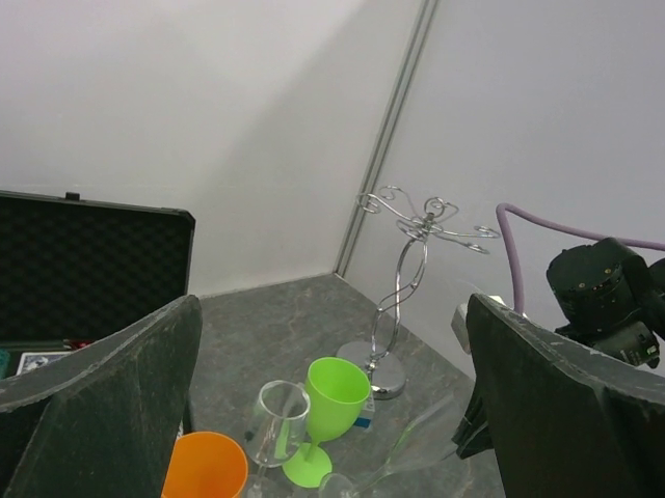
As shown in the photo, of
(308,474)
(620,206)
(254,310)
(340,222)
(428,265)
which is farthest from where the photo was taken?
(340,222)

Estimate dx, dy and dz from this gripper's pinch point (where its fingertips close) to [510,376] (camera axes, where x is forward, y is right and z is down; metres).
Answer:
(-0.038, 0.043, 0.013)

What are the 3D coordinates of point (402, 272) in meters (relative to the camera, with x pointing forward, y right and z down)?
(1.108, 0.174, 0.058)

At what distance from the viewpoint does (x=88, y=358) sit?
0.093 m

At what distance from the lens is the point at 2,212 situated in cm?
59.2

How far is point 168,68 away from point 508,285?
745 mm

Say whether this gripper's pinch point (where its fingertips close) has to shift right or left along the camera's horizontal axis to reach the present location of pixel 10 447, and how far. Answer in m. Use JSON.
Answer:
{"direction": "left", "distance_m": 0.046}

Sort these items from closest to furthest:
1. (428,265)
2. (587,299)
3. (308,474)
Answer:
(587,299)
(308,474)
(428,265)

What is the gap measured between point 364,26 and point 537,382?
37.63 inches

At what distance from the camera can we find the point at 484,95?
0.919 metres

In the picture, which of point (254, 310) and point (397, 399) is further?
point (254, 310)

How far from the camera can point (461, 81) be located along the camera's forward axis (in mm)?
952

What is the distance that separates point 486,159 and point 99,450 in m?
0.945

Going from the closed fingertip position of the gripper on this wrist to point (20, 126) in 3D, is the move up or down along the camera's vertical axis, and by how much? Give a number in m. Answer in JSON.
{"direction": "up", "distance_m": 0.186}

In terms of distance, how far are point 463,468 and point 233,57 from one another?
2.570ft

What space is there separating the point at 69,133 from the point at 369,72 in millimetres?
610

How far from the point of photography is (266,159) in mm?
913

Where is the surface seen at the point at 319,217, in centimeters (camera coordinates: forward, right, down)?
(109.7, -3.1, -7.7)

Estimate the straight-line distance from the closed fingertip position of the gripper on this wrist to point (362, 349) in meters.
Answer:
0.770

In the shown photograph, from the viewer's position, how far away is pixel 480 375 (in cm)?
13.5

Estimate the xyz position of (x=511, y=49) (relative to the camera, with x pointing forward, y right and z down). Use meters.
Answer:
(0.871, 0.353, -0.394)

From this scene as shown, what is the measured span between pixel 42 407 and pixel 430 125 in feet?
3.383

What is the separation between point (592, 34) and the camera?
0.769m

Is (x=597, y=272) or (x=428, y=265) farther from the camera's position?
(x=428, y=265)

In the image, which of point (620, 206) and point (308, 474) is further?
point (620, 206)

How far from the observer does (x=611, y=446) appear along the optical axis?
70mm

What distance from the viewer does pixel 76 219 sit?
63.0 cm
